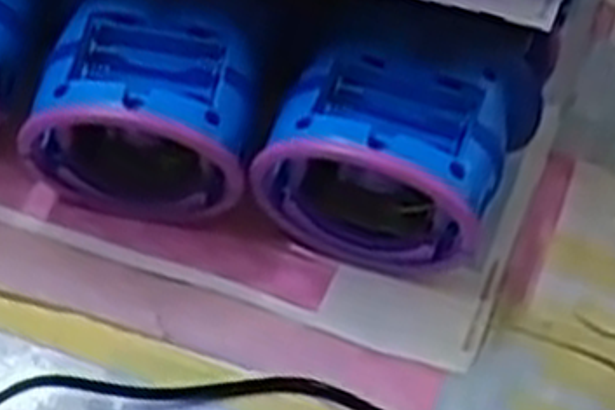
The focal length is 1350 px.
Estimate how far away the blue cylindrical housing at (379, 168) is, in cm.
49.0
